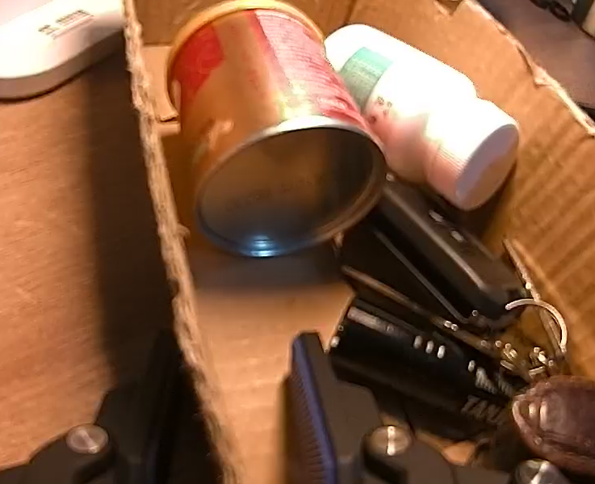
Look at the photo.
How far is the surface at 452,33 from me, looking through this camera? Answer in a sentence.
The camera is 17.7 cm from the surface at 452,33.

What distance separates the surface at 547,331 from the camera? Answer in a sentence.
The surface at 547,331 sits about 13.4 cm away.

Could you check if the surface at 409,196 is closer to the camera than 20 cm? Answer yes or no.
Yes

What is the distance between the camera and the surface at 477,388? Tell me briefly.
12.2 cm or so.

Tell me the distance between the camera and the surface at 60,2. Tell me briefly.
Somewhere near 19.7 cm.

